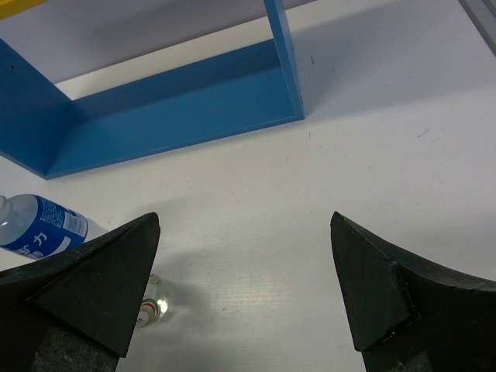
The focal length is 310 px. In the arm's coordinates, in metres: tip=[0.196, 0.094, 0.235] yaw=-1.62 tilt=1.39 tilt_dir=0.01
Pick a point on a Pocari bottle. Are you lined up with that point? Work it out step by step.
Pocari bottle: at (39, 229)
Going straight down, the gripper lands at: (314, 295)
Gap right in the image ~ -0.256 m
Gap up in the image ~ 0.051 m
Image right, in the arm's axes = (cos(yaw), sin(yaw)) = (cos(-1.62), sin(-1.62)) = (-0.049, -0.999)
Image up, in the arm's axes = (-sin(yaw), cos(yaw)) = (0.999, -0.049)
Move = gap right * image right + gap up * image up = -0.256 * (-0.049, -0.999) + 0.051 * (0.999, -0.049) = (0.063, 0.253) m
Target = tip + move = (0.196, 0.094) + (0.063, 0.253) = (0.259, 0.347) m
Length of the move = sqrt(0.063**2 + 0.253**2) = 0.261 m
Lined up (within 0.02 m)? 0.261 >= 0.02, so no
